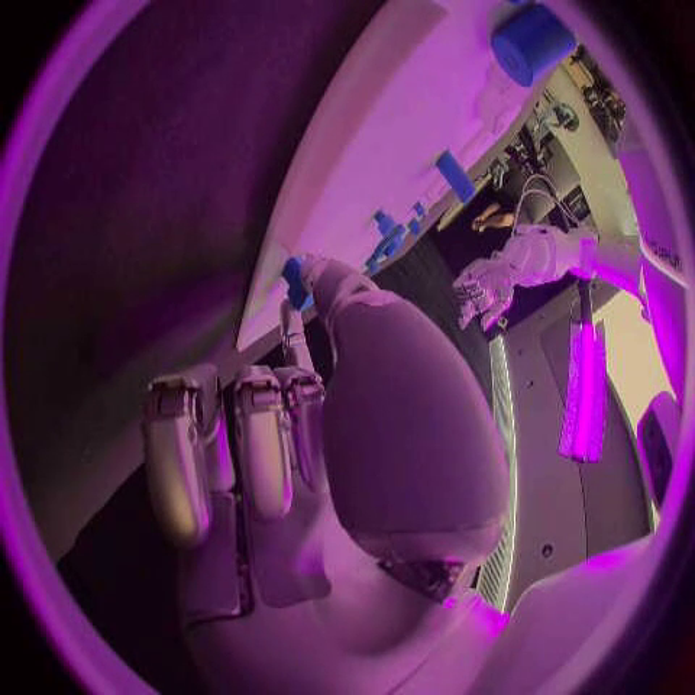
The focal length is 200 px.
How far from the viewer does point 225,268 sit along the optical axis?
0.09m

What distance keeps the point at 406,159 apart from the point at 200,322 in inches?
5.67

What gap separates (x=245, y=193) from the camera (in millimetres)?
63

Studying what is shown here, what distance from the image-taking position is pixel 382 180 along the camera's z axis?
0.09m

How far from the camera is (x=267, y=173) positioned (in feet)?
0.20

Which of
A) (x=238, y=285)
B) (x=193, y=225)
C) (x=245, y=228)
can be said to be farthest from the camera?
(x=238, y=285)

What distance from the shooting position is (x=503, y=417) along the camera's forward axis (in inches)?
56.26

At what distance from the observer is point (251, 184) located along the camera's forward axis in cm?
6.1

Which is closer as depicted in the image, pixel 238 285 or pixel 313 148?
pixel 313 148

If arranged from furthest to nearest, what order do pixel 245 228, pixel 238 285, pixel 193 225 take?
1. pixel 238 285
2. pixel 245 228
3. pixel 193 225

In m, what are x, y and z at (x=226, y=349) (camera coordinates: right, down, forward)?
(-0.105, 0.001, 0.161)

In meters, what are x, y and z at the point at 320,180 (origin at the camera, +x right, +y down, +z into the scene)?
(-0.008, -0.052, 0.066)

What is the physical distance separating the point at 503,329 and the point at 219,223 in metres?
3.13

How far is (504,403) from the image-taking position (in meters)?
1.52

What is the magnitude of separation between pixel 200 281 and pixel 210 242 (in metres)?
0.02

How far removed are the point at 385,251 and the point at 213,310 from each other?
245 mm

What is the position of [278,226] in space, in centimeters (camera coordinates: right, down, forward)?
(-3.0, -4.7, 8.5)

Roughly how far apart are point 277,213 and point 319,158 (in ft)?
0.10

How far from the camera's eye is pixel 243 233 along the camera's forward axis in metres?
0.08

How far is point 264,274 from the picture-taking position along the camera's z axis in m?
0.11

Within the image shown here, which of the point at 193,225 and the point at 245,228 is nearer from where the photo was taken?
the point at 193,225

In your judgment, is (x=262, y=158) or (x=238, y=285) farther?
(x=238, y=285)

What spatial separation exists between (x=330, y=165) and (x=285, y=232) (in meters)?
0.03
